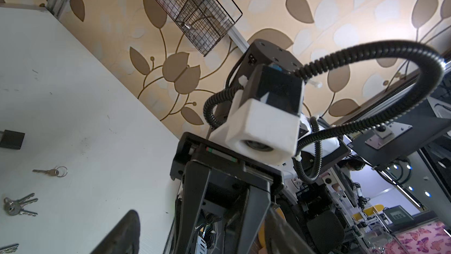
I'm aiming for the black padlock at pixel column 12, row 138: left or right from here? Use a full sentence. Answer: To line up with the black padlock at pixel column 12, row 138, the gripper must shift left.
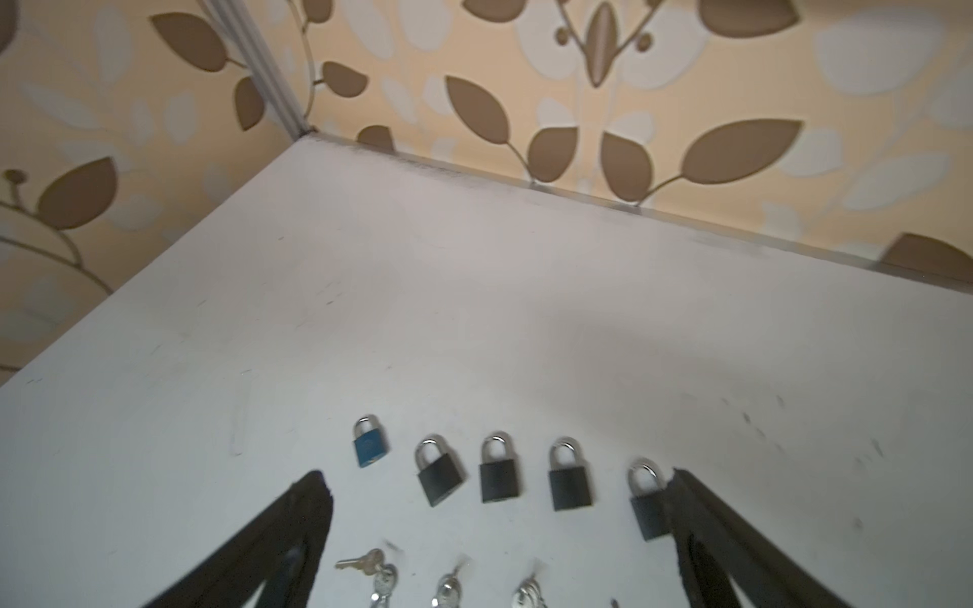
I'm aiming for the black padlock at pixel column 569, row 478: left or right from here? Use a full sentence. Answer: To line up with the black padlock at pixel column 569, row 478, the gripper must shift right.
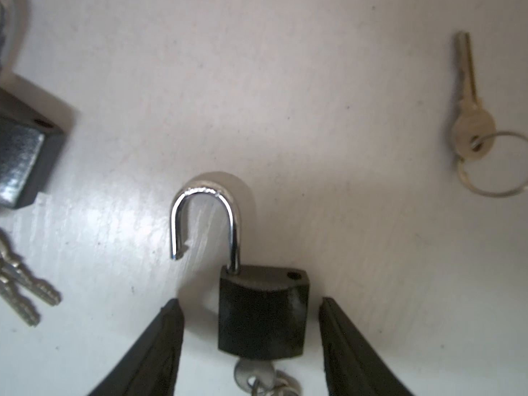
I'm aiming for the pale metal key at pixel column 13, row 268: left or right from here? Use a full sentence. Answer: To line up with the pale metal key at pixel column 13, row 268, the gripper must shift left.
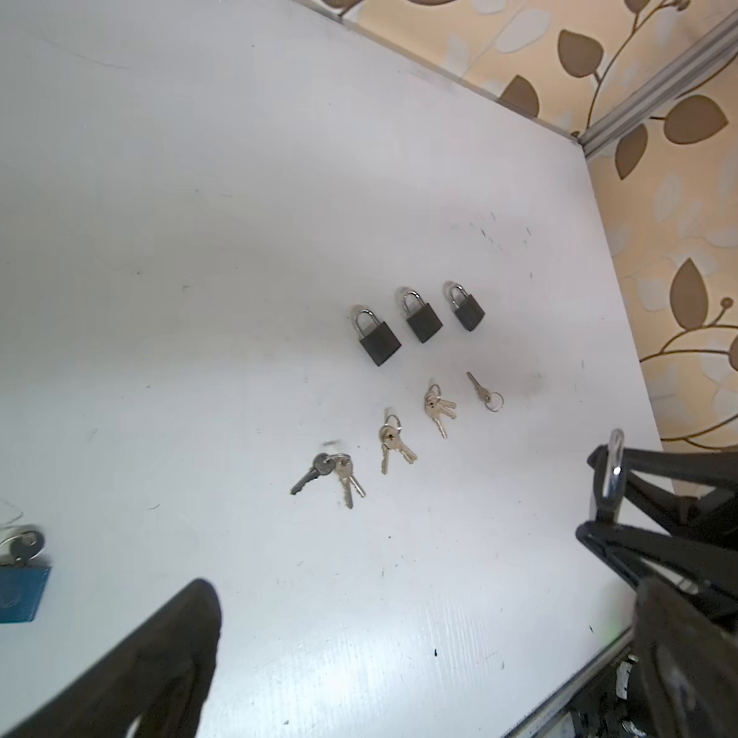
I'm aiming for the small key at pixel column 350, row 483: left or right from here? Use a full sentence. Answer: To line up with the small key at pixel column 350, row 483, the gripper must shift left.
